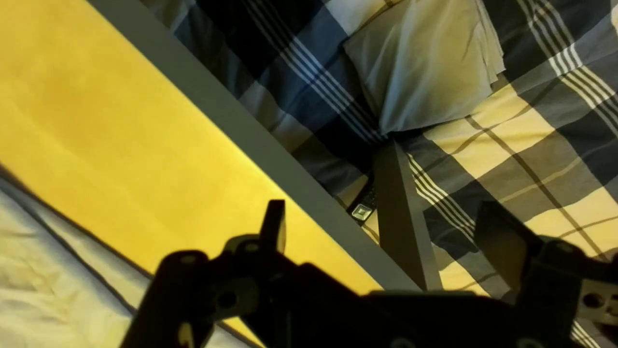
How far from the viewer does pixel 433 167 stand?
0.697 meters

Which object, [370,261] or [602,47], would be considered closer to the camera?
[370,261]

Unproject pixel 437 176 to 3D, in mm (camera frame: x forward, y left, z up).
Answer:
(706, -251, -1)

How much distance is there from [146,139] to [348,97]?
43.2 cm

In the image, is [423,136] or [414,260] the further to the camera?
[423,136]

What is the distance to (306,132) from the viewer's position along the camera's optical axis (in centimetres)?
64.8

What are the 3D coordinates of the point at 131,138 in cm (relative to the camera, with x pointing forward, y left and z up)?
(23.3, 11.9, 2.4)

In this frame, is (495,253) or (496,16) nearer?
(495,253)

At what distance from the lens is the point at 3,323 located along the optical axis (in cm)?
31.3

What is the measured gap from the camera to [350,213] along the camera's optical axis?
754 mm

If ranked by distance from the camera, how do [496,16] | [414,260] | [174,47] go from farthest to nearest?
[496,16] → [414,260] → [174,47]

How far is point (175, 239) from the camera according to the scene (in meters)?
0.279

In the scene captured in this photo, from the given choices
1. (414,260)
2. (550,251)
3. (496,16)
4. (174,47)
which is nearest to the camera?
(550,251)

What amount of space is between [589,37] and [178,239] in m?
0.638

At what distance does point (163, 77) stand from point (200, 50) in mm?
406

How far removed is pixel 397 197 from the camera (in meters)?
0.496

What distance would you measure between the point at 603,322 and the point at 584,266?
2.1 cm

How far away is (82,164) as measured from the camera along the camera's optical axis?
249 mm

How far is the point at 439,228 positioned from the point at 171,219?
0.645m

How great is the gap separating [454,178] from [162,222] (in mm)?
587

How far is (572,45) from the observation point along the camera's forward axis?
1.778 ft

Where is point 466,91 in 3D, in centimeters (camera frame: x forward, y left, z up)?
(57.9, -25.3, 13.7)

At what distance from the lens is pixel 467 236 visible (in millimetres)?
774
